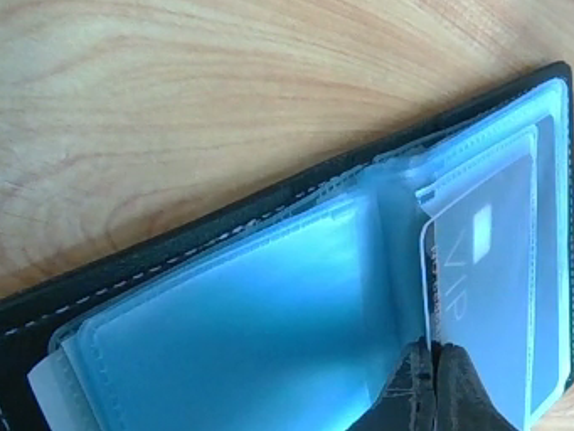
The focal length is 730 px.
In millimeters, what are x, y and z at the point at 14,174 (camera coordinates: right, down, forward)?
(-37, -5, 111)

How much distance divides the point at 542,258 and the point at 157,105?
10.8 centimetres

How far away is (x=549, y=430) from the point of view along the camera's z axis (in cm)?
22.3

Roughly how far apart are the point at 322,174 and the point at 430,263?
0.028 meters

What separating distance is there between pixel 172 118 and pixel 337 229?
36 mm

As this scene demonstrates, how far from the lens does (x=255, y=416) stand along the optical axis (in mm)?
133

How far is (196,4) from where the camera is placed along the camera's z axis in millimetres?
125

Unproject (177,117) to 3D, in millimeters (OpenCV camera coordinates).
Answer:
(-17, -16, 125)

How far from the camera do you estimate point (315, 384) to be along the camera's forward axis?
5.56 inches

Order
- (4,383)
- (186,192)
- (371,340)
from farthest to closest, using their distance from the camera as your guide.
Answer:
(371,340), (186,192), (4,383)

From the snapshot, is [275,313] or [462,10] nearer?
[275,313]

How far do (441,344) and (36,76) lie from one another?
88 mm

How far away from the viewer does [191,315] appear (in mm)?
122

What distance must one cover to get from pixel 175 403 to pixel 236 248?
1.07 inches

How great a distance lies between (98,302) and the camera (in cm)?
11.5

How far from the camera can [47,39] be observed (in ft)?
0.366

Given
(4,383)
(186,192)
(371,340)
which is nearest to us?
(4,383)

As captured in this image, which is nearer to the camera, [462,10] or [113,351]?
[113,351]

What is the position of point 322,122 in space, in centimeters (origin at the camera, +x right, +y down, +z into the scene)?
(0.7, -1.8, 14.4)

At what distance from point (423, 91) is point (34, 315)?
9.2 cm

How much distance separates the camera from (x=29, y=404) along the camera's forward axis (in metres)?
0.109

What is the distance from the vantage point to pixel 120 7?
11.7 centimetres

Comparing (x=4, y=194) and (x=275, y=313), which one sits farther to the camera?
(x=275, y=313)
